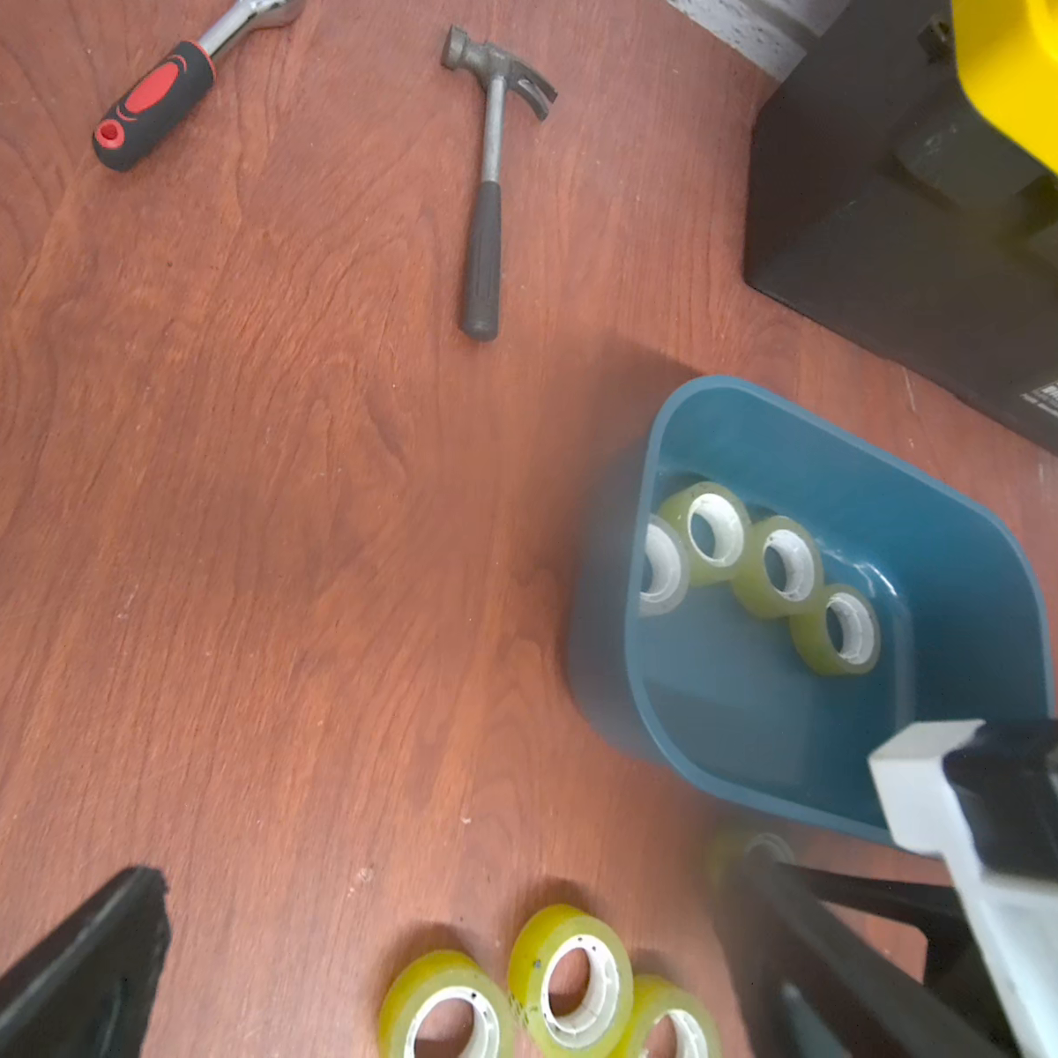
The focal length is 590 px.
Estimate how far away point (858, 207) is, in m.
0.31
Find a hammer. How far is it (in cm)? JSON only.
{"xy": [476, 56], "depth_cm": 32.6}
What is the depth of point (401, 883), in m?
0.23
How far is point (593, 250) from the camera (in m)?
0.34
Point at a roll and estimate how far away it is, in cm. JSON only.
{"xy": [547, 945], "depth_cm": 23.2}
